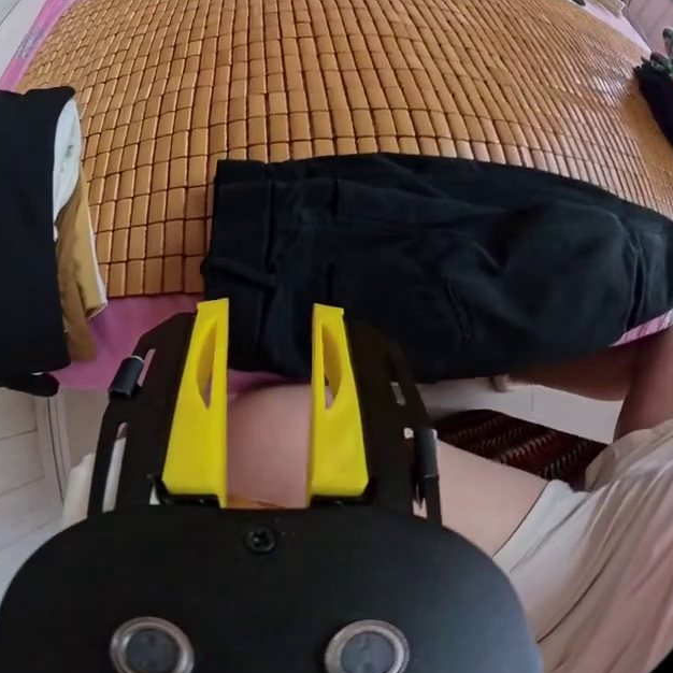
How far away does the point at (140, 69) sit from the point where this was shot in mm? -> 296
does the camera sit more than 180 millimeters from the point at (240, 155)
(Y/N) -> Y
Estimate the distance from the camera to the point at (243, 258). In mm, please. -> 270
Give me the depth of the point at (132, 170). In mm, please. -> 293
Say the depth of the point at (177, 283). In mm, please. -> 298
